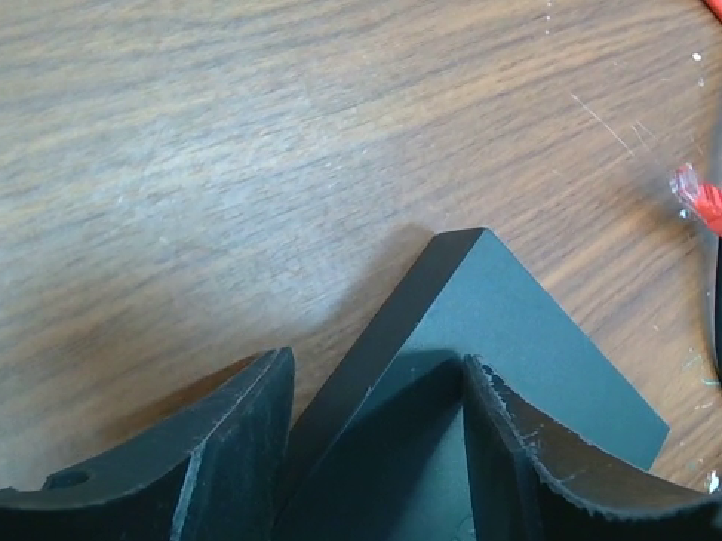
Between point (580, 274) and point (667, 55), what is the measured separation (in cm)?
10.2

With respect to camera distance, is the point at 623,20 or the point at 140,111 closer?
the point at 140,111

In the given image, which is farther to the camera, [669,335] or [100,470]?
[669,335]

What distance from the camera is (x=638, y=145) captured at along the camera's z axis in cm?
21.4

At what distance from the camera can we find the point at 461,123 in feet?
0.594

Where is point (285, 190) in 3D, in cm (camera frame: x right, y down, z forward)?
(-2.0, -2.1, 15.7)

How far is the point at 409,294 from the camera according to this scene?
15.9cm

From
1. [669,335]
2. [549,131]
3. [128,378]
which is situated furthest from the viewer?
[669,335]

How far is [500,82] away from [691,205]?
102 millimetres

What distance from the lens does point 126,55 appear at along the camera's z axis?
14.2 centimetres

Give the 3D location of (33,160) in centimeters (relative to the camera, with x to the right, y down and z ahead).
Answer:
(-7.3, -2.4, 13.4)

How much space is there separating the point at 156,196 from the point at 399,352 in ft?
0.230

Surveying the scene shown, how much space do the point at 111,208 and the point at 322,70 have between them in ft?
0.219

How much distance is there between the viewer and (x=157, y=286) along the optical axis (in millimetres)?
144

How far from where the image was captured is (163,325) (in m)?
0.144

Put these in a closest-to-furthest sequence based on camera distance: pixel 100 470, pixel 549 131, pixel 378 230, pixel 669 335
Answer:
pixel 100 470
pixel 378 230
pixel 549 131
pixel 669 335

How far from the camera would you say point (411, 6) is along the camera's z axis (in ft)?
0.572

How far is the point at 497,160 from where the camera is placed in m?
0.186

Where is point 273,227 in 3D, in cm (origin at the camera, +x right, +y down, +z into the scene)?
(-2.3, -1.1, 15.6)

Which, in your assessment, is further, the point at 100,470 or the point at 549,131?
the point at 549,131

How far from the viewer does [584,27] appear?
0.670ft

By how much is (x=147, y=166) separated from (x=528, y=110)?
0.401ft
